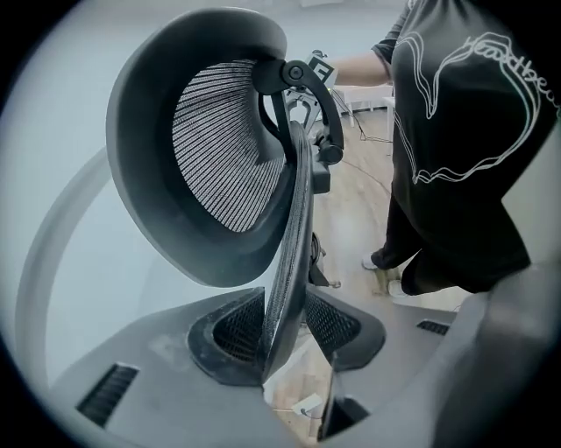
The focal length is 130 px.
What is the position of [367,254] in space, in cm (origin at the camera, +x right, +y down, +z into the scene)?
(69.7, 25.2, 95.5)

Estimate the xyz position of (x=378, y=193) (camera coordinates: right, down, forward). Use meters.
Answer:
(0.991, -0.306, 1.174)

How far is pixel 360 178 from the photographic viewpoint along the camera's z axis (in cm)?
137.8

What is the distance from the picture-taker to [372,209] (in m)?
1.12

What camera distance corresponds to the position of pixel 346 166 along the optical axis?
1.57 m

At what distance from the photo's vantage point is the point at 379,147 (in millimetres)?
1530

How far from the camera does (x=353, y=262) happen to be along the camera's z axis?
95.0 centimetres

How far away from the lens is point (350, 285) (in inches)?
33.98

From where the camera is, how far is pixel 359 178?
4.524ft

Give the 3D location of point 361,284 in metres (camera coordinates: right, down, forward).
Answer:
(0.581, 0.452, 0.834)

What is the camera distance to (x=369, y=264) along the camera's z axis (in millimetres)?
898

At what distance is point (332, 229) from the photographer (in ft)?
3.90
